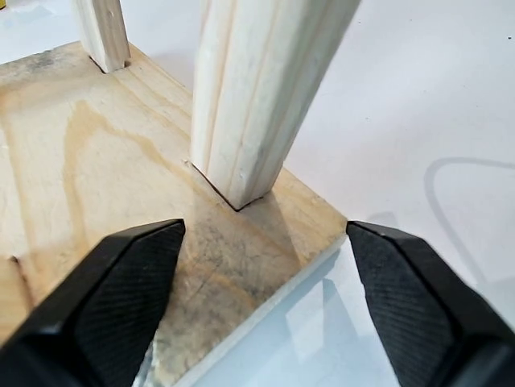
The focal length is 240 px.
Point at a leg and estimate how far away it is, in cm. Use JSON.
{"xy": [267, 52], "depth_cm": 6.3}
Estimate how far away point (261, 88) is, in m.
0.069
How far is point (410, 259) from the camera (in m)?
0.063
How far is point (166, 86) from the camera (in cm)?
15.3
